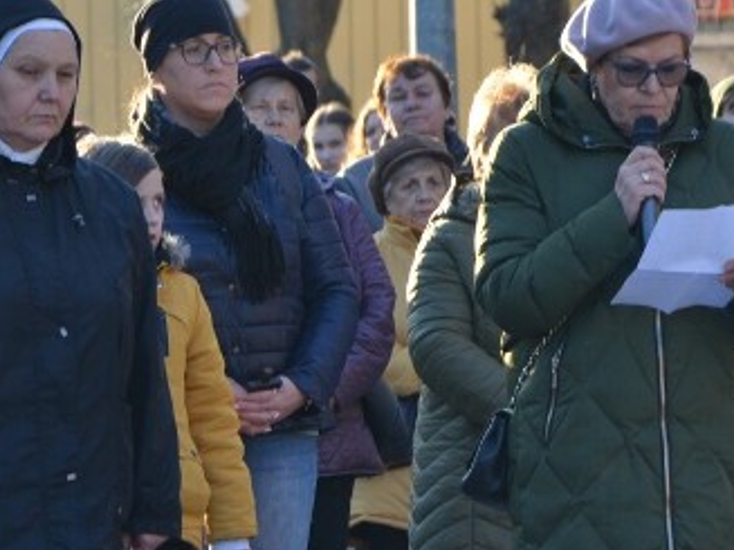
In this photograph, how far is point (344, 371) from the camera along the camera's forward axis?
9.13 m

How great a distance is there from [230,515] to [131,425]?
1.26 meters

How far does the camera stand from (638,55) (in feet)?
23.4

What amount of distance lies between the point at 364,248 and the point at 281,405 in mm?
846

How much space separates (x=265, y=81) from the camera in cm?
1024

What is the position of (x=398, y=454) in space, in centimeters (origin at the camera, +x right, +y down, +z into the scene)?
(9, 50, 971)

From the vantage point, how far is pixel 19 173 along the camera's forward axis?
659 centimetres

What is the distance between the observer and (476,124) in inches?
379

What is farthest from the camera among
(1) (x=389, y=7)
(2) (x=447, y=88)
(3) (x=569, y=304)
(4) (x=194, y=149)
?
(1) (x=389, y=7)

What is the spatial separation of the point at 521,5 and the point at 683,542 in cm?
1227

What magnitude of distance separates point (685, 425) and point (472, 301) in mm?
2203

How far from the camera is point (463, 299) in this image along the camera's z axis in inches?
358

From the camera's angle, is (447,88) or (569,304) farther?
(447,88)

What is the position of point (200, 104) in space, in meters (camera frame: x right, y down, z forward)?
(-0.39, -0.41, 8.32)

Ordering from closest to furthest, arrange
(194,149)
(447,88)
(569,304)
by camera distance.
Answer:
(569,304)
(194,149)
(447,88)

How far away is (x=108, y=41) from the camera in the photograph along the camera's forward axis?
4714 cm

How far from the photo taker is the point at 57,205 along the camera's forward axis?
6620 mm

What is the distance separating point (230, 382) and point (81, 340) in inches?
67.6

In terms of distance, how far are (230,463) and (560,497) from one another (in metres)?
1.17

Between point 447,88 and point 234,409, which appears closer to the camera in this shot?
point 234,409

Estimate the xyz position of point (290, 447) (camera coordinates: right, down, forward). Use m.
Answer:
(-0.19, 0.42, 8.55)

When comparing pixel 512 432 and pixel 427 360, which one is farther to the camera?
pixel 427 360

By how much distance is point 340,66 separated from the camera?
1911 inches
